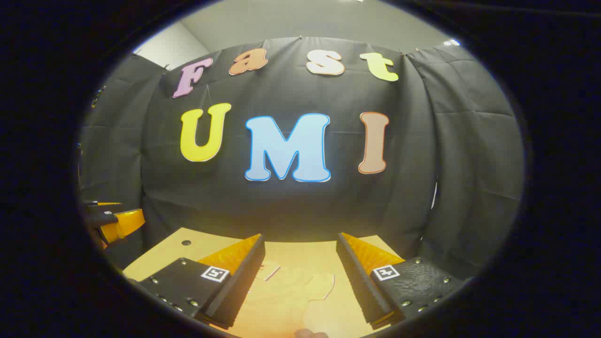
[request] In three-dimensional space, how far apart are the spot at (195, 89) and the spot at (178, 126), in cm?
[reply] 16.5 cm
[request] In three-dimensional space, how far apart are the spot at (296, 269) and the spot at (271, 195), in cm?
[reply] 23.0 cm
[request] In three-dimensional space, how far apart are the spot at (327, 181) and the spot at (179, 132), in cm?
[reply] 51.7 cm
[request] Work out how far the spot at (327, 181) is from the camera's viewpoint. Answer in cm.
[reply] 39.7 cm
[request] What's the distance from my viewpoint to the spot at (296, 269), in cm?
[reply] 27.7 cm
